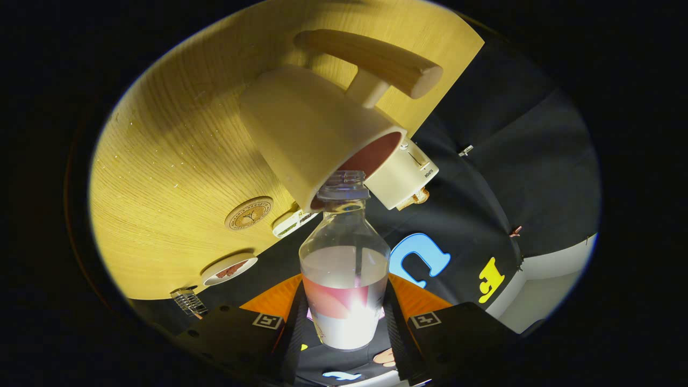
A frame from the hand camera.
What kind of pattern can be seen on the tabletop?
The tabletop has a light wood-grain pattern.
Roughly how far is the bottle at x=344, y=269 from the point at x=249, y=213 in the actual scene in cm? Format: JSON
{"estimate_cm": 19.8}
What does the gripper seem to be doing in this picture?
It seems to be holding a bottle up to the cream vessel, perhaps to pour from one into the other.
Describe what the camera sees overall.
Through a round wide-angle view, a gripper with orange and black fingers holds a clear bottle near a cream-coloured vessel with a wooden handle. A light wood surface fills the upper left, with a few small items on it. Dark fabric and some colourful letter shapes are visible on the right.
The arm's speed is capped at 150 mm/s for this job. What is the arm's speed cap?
150 mm/s
